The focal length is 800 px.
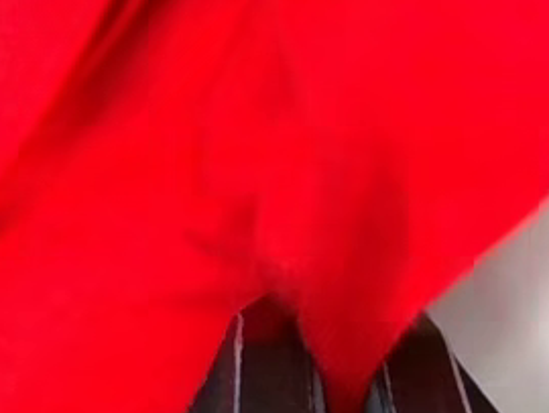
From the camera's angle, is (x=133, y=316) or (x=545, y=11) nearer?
(x=545, y=11)

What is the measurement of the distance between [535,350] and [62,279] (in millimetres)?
65

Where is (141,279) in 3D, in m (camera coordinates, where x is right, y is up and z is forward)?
(-0.018, -0.010, 0.108)

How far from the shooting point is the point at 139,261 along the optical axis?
10.9 centimetres

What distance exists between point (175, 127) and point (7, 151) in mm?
27

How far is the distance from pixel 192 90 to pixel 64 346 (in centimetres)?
4.0

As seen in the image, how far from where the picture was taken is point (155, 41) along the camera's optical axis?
11.2cm

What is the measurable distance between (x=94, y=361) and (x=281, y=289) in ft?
0.140

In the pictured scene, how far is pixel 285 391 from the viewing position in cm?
6.7

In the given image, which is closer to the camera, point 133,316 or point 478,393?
point 478,393

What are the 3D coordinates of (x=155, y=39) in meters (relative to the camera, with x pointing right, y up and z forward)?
(-0.017, 0.023, 0.112)

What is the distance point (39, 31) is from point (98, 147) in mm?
19

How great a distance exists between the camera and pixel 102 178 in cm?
11.6

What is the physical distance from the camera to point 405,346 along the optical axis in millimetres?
70

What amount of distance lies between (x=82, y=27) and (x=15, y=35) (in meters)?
0.013

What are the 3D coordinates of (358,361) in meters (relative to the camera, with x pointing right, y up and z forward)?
(0.007, -0.014, 0.071)

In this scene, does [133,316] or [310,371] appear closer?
[310,371]

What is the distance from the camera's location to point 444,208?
0.075 metres

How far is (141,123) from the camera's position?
114 mm

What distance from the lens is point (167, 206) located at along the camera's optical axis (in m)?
0.110

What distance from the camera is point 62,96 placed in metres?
0.117
